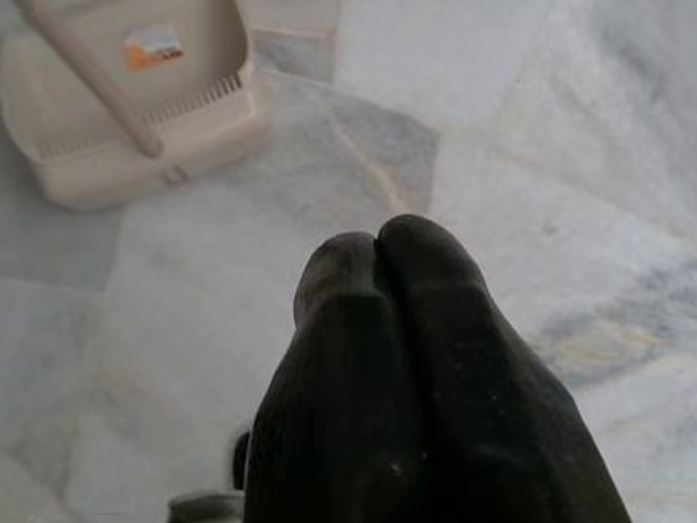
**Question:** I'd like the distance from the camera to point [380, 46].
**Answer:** 706 millimetres.

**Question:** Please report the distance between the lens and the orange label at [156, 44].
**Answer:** 689 millimetres.

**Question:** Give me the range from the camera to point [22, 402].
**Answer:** 643 millimetres.

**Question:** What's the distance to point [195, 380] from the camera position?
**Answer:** 647 millimetres.

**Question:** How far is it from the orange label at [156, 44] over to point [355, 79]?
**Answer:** 217 millimetres.

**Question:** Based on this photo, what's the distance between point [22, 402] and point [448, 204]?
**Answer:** 486 millimetres.

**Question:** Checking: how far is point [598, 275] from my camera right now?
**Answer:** 669 millimetres.

